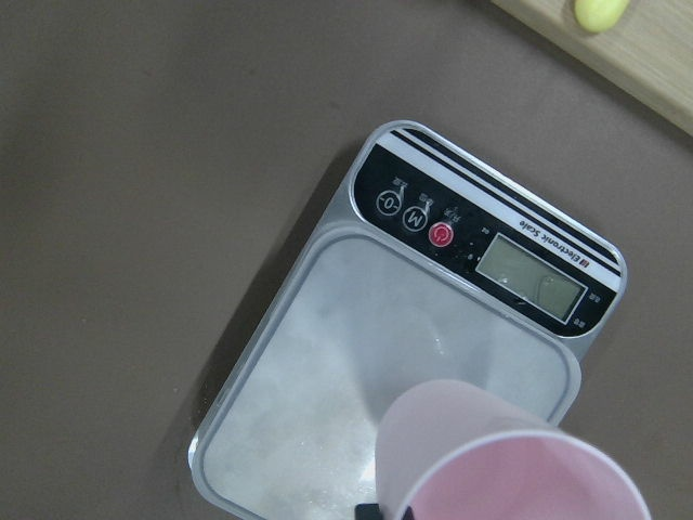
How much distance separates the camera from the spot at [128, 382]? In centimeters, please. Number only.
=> 26.0
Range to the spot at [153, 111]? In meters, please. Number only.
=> 0.242
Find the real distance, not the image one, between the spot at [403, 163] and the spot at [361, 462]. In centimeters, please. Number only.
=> 14.0
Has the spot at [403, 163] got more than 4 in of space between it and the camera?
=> Yep.
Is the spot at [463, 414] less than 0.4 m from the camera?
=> Yep.
